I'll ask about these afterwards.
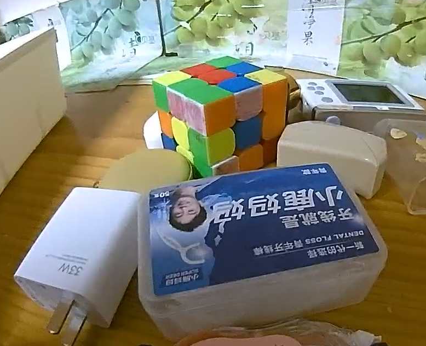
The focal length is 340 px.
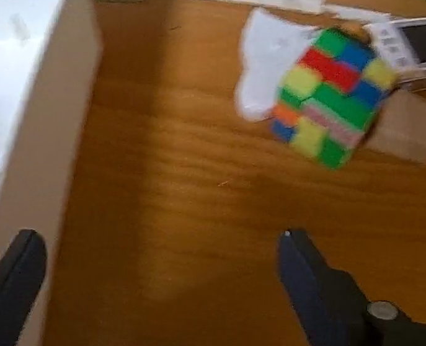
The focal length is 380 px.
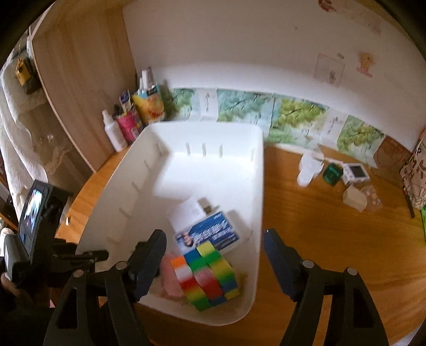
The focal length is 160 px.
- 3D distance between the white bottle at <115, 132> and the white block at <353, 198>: 60.9 cm
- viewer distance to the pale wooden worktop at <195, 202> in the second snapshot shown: 24.2 cm
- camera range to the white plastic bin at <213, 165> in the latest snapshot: 35.6 cm
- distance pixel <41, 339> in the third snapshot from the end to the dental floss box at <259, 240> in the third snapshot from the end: 11.0 cm
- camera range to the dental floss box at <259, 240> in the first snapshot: 11.6 cm
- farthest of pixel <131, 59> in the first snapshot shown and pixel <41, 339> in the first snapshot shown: pixel <131, 59> in the first snapshot shown
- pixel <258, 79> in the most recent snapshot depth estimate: 33.9 cm
